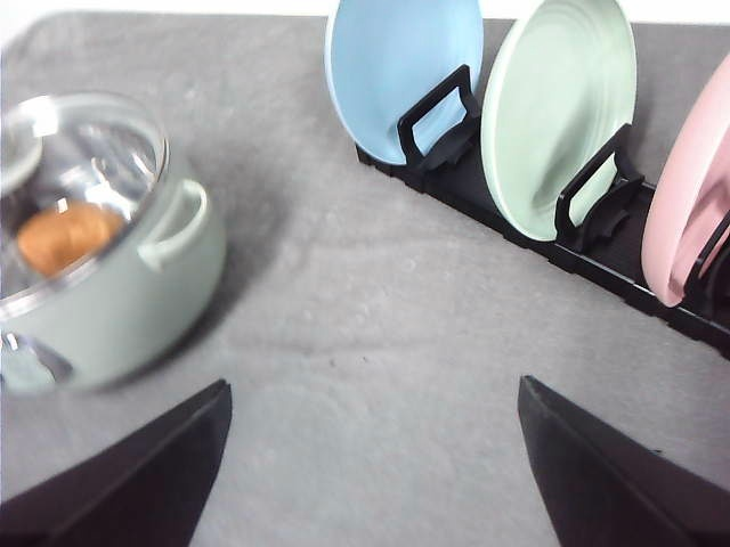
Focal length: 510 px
Input: i need the depth for the surface at (413, 182)
Use centimeters.
Output: 53.4
Input: From where the camera stands, is the surface at (196, 185) or the surface at (642, 109) closer?
Output: surface at (196, 185)
Input: Estimate the camera's range to the surface at (97, 199). Use centimeters.
Output: 51.4
Input: Let me know the depth of the surface at (210, 267). Use centimeters.
Output: 45.1
